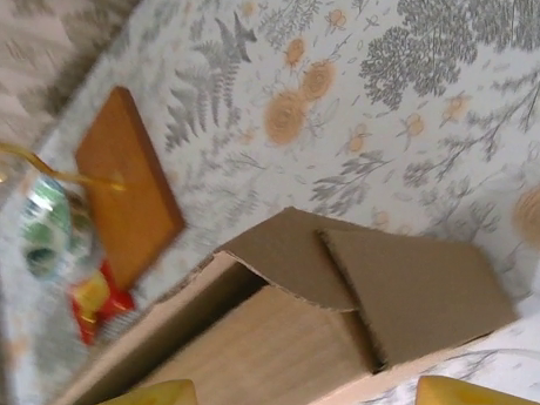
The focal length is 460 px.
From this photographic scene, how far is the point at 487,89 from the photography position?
0.280 meters

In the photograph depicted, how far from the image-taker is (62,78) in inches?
25.46

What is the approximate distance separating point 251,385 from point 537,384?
17.7 centimetres

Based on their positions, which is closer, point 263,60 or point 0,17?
point 263,60

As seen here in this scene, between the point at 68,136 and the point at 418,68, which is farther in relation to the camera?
the point at 68,136

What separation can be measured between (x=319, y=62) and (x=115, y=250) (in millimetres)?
304

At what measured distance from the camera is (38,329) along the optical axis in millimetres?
671

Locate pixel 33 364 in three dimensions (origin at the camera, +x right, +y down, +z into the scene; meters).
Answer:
(-0.341, 0.235, 0.669)

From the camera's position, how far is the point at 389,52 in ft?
1.084

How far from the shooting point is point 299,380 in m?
0.152

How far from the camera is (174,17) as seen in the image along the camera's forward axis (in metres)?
0.517

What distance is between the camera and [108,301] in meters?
0.512

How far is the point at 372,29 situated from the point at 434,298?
0.229 meters

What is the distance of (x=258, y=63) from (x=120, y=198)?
0.220m

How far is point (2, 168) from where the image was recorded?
2.485ft

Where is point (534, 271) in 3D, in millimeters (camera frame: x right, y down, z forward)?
(151, 39, 249)

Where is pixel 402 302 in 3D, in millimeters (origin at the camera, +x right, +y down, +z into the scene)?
(49, 37, 167)

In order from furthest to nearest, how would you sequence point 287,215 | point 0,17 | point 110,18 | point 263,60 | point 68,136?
point 68,136, point 110,18, point 0,17, point 263,60, point 287,215

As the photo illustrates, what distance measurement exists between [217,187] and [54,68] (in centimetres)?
34.2

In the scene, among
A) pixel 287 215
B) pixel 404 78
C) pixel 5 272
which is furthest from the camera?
pixel 5 272

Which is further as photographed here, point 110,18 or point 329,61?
point 110,18

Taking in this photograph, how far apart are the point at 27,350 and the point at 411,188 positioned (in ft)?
2.090

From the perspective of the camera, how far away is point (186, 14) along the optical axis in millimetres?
503
